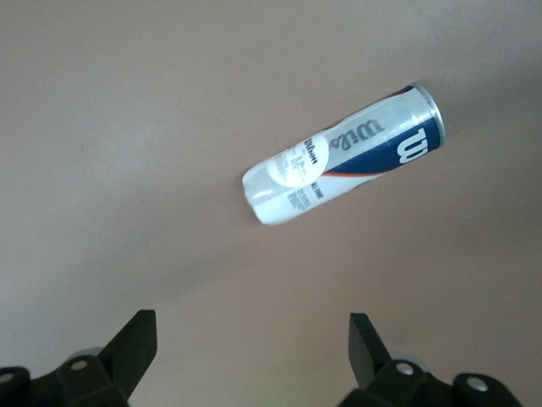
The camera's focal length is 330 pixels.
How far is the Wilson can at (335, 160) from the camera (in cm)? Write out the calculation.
Actual size ≈ 20.8 cm
Endpoints: (250, 203), (438, 109)
Size in the image = √((438 - 250)² + (203 - 109)²) = 210 px
Distance from the camera = focal length · actual size / size in the image = 330 · 20.8 / 210 = 32.7 cm
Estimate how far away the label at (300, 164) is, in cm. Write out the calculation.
Actual size ≈ 6.4 cm
Endpoints: (273, 178), (328, 151)
Size in the image = √((328 - 273)² + (178 - 151)²) = 61 px
Distance from the camera = focal length · actual size / size in the image = 330 · 6.4 / 61 = 34.6 cm
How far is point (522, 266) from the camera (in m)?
0.435
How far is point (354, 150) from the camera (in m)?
0.329
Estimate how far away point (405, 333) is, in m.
0.480
